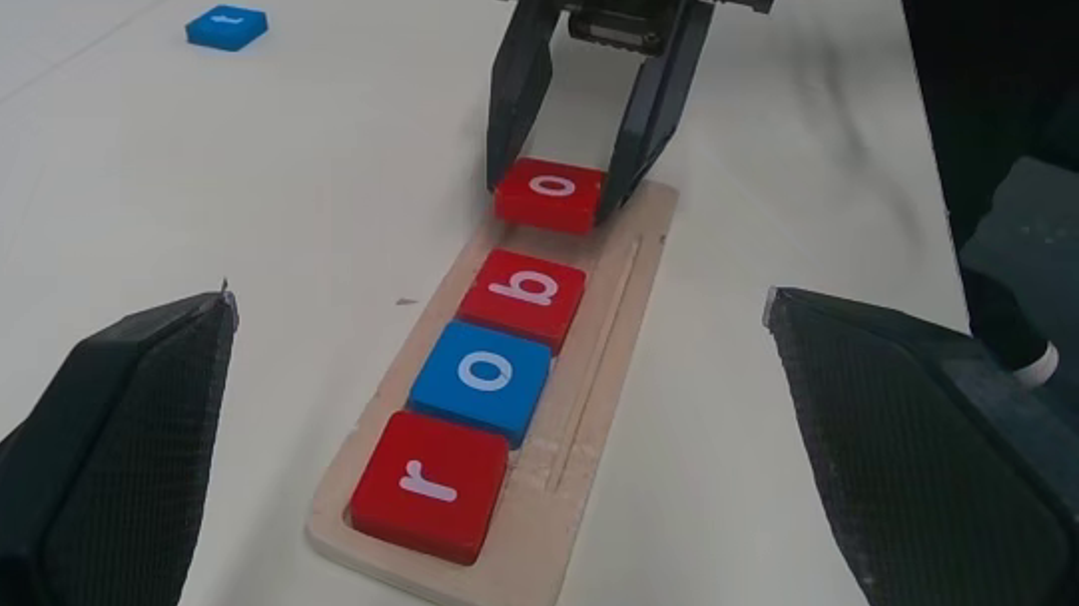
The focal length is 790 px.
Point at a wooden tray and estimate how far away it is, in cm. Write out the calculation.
Position in the image: (599, 425)
Opposite edges: (400, 349), (613, 415)
Span in pixels = √((613 − 400)² + (415 − 349)²) = 223 px
True span ≈ 6.0 cm
Depth = focal length × true span / span in pixels = 790 × 6.0 / 223 = 21.3 cm
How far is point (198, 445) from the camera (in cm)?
8.9
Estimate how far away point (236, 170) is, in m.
0.297
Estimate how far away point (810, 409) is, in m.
0.093
